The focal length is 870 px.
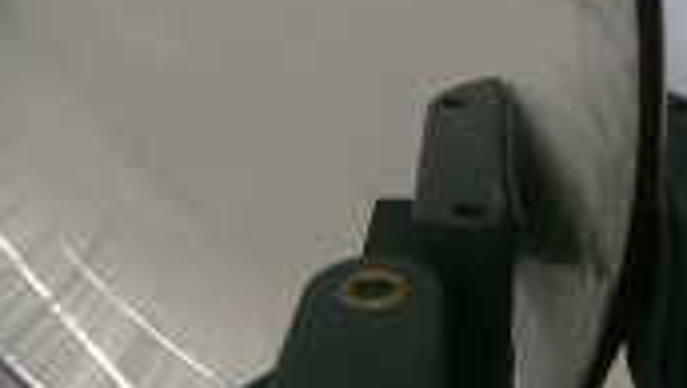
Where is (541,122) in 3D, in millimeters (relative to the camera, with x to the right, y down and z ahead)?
(24, -9, 101)

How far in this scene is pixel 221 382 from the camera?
0.166 m

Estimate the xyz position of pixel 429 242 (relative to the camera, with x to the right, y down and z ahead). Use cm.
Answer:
(0.8, 0.4, 7.5)

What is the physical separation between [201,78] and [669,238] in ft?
0.310

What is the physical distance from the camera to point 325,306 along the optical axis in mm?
71

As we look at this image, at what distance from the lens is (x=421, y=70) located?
0.122m

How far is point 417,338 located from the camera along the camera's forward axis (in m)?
0.064

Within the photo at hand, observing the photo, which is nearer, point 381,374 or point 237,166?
point 381,374

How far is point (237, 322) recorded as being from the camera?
0.538 ft

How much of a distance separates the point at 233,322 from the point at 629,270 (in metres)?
0.101

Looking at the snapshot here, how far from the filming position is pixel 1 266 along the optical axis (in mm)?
183

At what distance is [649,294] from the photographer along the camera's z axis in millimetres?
78

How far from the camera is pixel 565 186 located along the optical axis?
0.097 m

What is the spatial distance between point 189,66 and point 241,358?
53 mm

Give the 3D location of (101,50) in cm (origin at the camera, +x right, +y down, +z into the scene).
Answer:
(-4.2, -2.6, 16.2)

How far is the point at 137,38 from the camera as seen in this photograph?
156mm

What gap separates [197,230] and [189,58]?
33 mm

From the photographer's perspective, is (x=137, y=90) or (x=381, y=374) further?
(x=137, y=90)

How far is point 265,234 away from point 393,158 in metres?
0.034

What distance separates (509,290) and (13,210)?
13.2 cm

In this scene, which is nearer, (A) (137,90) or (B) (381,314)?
(B) (381,314)
